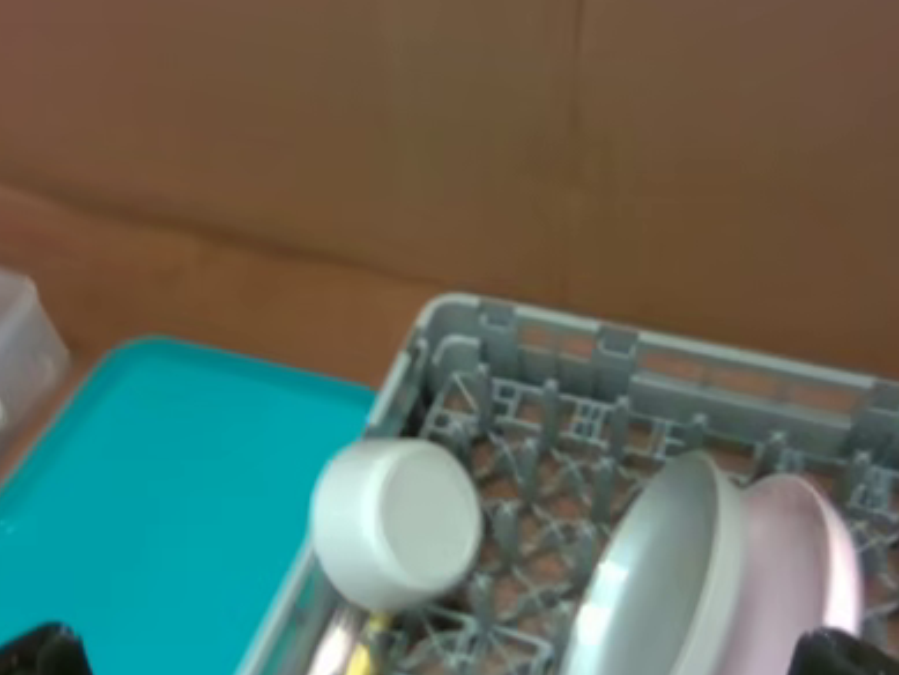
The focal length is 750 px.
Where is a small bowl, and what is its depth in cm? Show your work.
Position in the image: (394, 500)
Edge pixels: (310, 525), (481, 525)
Span in pixels = 481 - 310 = 171 px
Actual span ≈ 11.3 cm
Distance = focal length · actual span / span in pixels = 750 · 11.3 / 171 = 49.6 cm
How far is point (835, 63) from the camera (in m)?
0.46
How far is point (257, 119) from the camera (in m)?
0.69
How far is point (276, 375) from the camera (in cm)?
68.8
